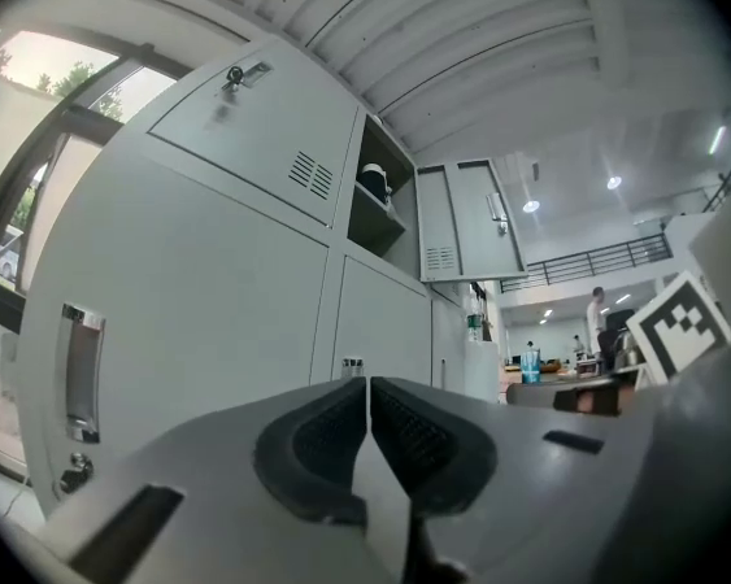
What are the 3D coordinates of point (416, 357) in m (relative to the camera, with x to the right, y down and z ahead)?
(0.103, 0.135, 0.387)

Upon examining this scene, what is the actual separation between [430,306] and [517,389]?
1.044 ft

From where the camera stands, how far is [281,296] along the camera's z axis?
0.20 metres

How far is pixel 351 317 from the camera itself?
0.899 feet

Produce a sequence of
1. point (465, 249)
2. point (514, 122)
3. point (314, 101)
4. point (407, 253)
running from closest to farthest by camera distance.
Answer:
point (314, 101) < point (465, 249) < point (407, 253) < point (514, 122)

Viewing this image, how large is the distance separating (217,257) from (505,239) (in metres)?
0.57

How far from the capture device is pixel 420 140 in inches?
54.98

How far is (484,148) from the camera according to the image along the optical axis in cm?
110.7

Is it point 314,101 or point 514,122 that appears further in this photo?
point 514,122

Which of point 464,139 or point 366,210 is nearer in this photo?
point 366,210

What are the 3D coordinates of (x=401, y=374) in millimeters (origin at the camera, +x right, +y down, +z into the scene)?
(66, 152, 344)

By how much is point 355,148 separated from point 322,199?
184 mm

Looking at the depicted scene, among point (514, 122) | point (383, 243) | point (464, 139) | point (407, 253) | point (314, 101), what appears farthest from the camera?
point (464, 139)

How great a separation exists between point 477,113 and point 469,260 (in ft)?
5.09

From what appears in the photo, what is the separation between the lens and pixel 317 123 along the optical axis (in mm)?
275

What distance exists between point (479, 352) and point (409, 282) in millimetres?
467

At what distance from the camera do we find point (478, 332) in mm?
782

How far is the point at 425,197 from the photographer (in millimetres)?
544

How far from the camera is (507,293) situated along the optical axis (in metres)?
4.89

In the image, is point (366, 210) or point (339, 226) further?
point (366, 210)

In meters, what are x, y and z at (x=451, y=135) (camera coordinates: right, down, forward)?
(0.725, -1.306, 1.281)

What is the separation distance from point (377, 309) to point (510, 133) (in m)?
1.66

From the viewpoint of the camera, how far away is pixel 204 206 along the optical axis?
14.9 cm
